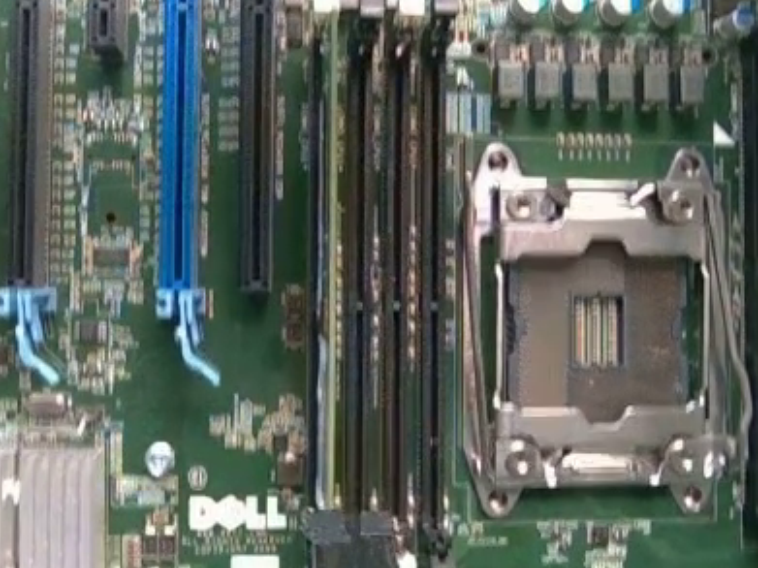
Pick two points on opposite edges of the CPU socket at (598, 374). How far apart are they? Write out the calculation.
Physical size ≈ 8.5 cm
Edge pixels: (594, 179), (601, 485)
Apparent size = √((601 − 594)² + (485 − 179)²) = 306 px
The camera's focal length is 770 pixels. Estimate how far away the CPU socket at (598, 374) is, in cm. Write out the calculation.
Distance from the camera = focal length × physical size ÷ apparent size = 770 × 8.5 ÷ 306 = 21.4 cm
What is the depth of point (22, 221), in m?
0.204
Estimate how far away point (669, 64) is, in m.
0.220
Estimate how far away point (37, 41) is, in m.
0.206
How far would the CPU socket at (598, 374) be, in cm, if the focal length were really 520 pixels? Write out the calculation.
Distance from the camera = focal length × physical size ÷ apparent size = 520 × 8.5 ÷ 306 = 14.4 cm
